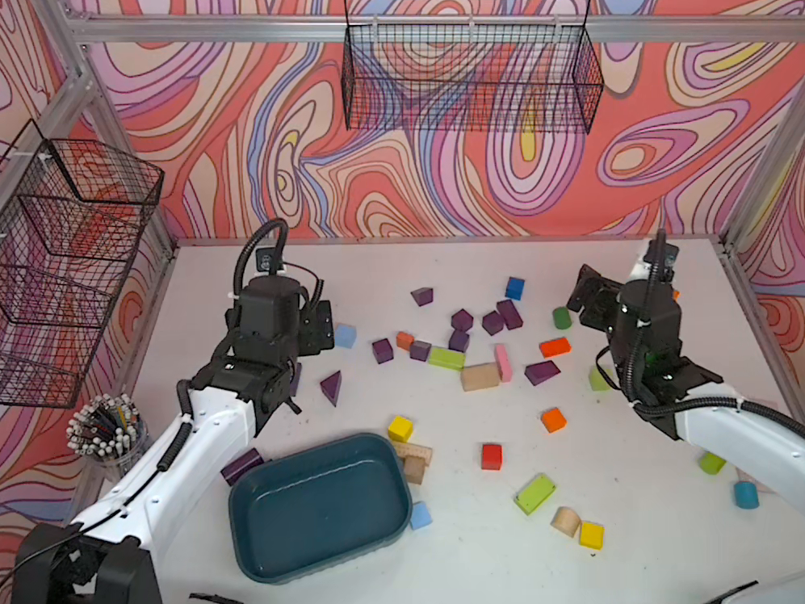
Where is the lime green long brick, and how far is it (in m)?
(454, 360), 1.039 m
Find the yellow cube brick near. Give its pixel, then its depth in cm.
(592, 536), 85.3 cm
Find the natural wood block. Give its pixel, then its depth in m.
(476, 377), 1.017 m
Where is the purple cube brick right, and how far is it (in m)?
(511, 316), 1.096 m
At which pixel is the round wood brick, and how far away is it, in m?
(566, 519), 0.861 m
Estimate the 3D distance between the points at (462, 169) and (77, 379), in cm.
75.2
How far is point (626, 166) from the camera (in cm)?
113.7
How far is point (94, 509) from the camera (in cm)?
45.1
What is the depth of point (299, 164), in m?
1.125
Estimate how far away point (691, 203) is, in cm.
121.3
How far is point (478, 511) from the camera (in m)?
0.877
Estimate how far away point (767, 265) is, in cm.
115.4
